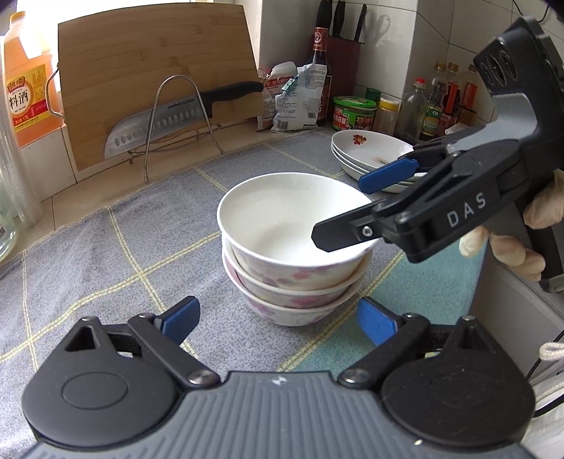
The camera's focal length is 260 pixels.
1. Tell me the distance from the camera to pixel 191,255. Measure in cm. Leave out the unit.
25.7
2. Is pixel 154,34 at a shallower depth than the grey cloth at pixel 105,254?
no
3. Would you say pixel 391,282 or pixel 333,241 is farther from the camera?
pixel 391,282
4. Identify the one closer to the camera: pixel 464,93 or pixel 172,142.
pixel 172,142
5. What's the spatial distance between pixel 154,34 and pixel 191,255 in cm? Leave out the unit.
35.9
